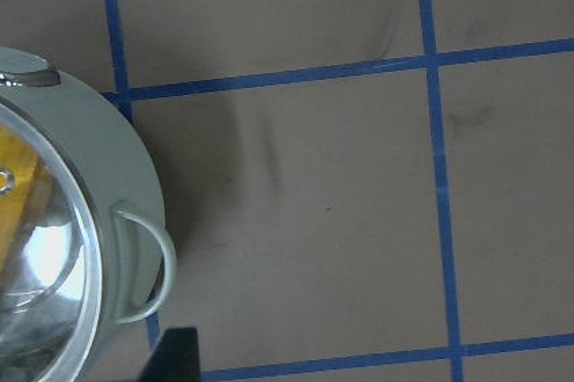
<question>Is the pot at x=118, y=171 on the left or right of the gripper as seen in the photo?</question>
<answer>left</answer>
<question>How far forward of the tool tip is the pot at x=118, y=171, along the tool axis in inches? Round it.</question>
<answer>10</answer>
